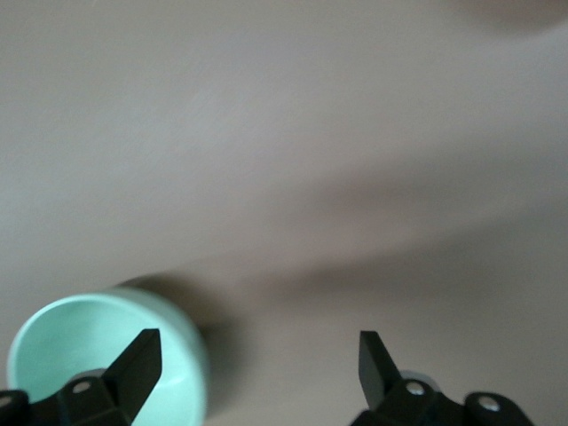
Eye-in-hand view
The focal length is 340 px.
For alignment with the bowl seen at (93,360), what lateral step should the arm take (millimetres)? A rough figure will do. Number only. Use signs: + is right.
-139
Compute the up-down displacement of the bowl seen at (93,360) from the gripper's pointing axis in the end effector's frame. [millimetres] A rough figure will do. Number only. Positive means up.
-66
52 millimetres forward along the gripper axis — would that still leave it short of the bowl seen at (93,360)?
yes
